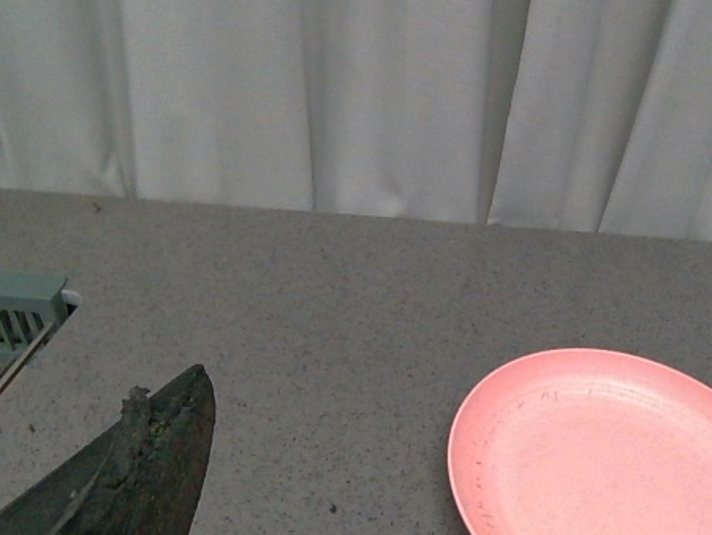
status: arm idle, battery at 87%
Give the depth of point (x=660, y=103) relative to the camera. 59.3 cm
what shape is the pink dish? It's round, with a raised rim.
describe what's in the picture A pink plate sits on a speckled grey counter in front of a pale curtain, with a dark gripper finger at the lower left and part of a grey-green slatted item at the left edge.
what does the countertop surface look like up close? It's grey with fine dark speckles all over.
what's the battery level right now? 87%
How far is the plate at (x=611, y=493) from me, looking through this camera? 39.6 cm
